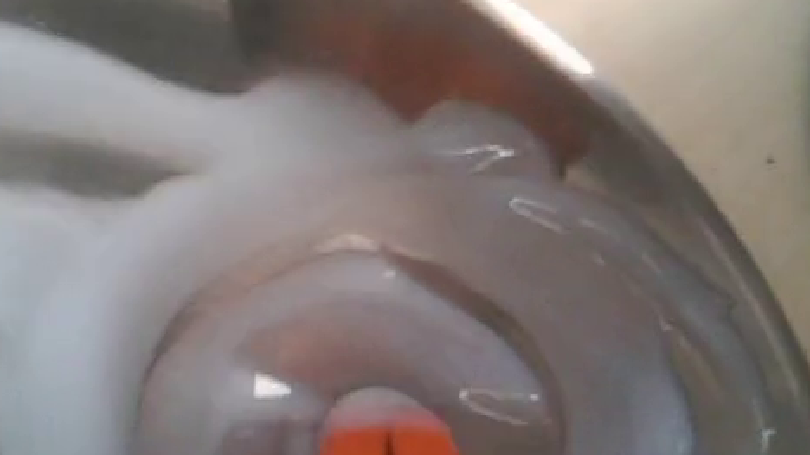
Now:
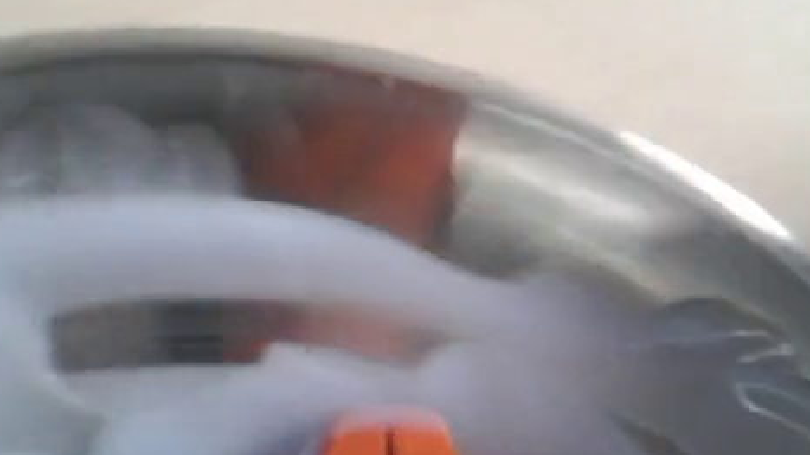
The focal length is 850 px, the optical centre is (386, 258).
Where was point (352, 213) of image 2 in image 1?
[38, 19]
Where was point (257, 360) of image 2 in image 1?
out of view
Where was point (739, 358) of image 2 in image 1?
[506, 169]
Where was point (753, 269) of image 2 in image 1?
[512, 69]
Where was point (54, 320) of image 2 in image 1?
out of view
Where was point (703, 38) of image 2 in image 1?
out of view
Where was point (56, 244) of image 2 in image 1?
out of view
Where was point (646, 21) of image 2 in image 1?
out of view
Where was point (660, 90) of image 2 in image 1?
out of view
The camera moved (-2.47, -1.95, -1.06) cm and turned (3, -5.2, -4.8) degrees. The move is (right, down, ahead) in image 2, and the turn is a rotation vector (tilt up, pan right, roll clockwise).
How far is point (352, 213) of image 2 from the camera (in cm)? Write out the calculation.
Same point in image 1: (38, 19)
Lens distortion: small
With the camera's turn undone = (38, 19) rotated by (-3, 5.2, 4.8) degrees = (147, 49)
Disparity in x = 147 - 352 = -205 px
Pixels from centre = 147 - 386 = -239 px
Depth = (focal length * move right - pixels from centre * move ahead) / disparity = (850 * (-2.47) - (-239) * (-1.06)) / (-205) = (-2099.5 - 253.34) / (-205) = -2352.84 / (-205) = 11.5 cm
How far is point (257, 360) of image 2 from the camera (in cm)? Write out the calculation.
Same point in image 1: out of view, so can't triangulate
Depth: about 11.8 cm
